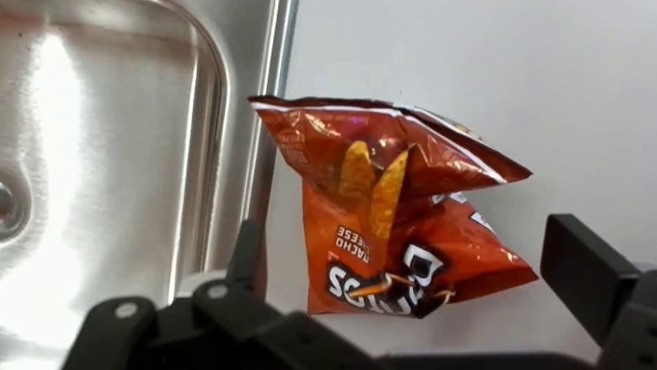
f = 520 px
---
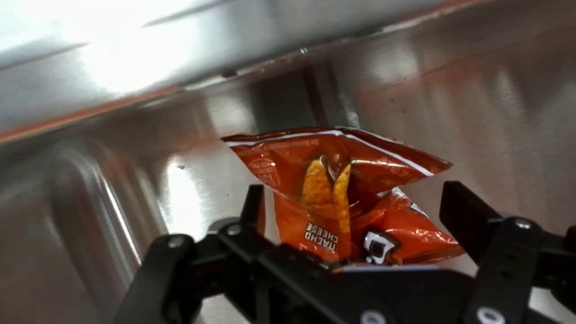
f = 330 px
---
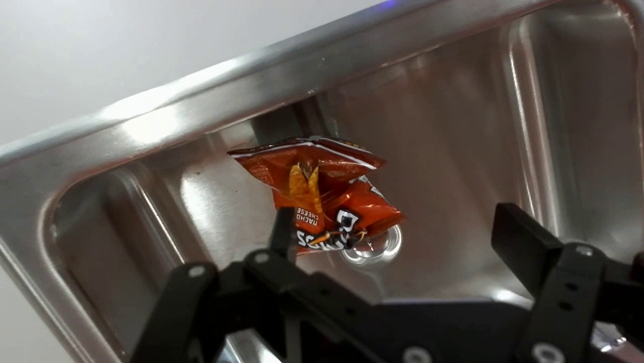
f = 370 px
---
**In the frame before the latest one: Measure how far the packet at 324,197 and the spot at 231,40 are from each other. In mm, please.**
Approximately 110 mm.

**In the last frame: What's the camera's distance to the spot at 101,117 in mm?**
Approximately 215 mm.

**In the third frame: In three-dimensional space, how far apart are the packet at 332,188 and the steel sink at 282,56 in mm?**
Approximately 143 mm.

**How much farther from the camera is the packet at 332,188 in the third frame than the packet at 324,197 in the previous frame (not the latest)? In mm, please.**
131 mm.

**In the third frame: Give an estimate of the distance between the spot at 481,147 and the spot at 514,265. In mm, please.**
Approximately 240 mm.

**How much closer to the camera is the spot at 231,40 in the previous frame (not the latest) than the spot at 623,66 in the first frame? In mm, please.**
156 mm.

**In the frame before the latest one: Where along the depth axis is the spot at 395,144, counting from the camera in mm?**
Approximately 189 mm.

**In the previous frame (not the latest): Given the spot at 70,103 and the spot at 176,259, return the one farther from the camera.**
The spot at 70,103.

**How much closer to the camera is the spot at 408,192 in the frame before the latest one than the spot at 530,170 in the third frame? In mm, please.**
120 mm.

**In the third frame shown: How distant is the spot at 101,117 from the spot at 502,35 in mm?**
Approximately 314 mm.

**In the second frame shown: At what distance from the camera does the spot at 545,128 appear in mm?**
Approximately 238 mm.

